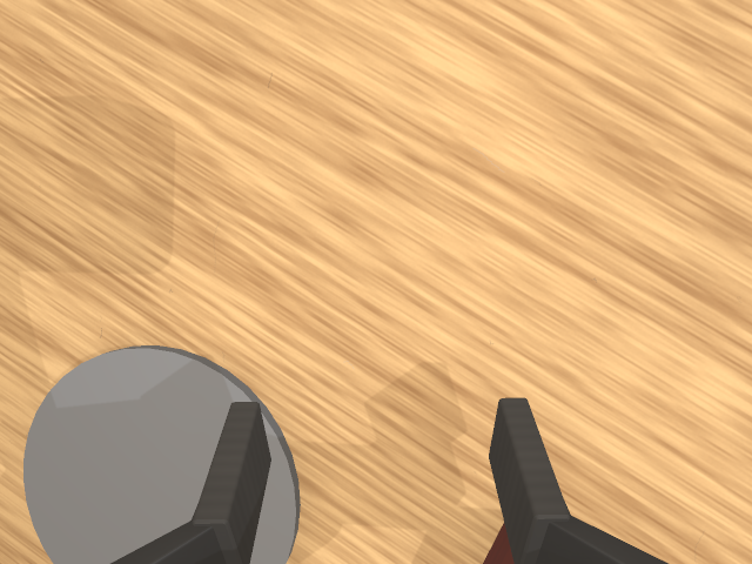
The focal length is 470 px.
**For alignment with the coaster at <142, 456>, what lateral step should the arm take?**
left: 7.3 cm

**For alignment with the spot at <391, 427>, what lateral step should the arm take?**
right: 0.4 cm

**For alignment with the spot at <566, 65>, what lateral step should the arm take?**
right: 4.8 cm

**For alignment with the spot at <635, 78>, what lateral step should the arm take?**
right: 6.4 cm

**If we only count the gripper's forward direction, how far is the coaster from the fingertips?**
1.9 cm

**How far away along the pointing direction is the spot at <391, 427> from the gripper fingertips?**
1.6 cm

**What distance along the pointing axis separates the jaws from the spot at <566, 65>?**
5.5 cm

